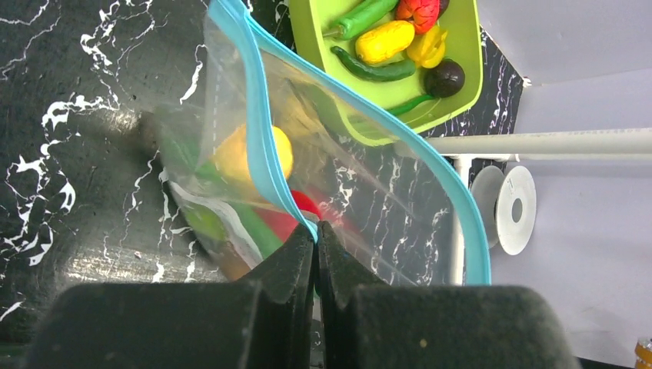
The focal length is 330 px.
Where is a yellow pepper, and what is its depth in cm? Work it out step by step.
Location: (427, 50)
Edge pixels: (416, 36), (443, 57)
Apparent size = sqrt((443 - 416)**2 + (57 - 36)**2) = 34 px
True size ~ 5.9 cm
Depth = focal length * true size / apparent size = 330 * 5.9 / 34 = 57.3 cm
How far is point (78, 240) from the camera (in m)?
0.312
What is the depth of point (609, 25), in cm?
65.4
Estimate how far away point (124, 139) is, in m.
0.331
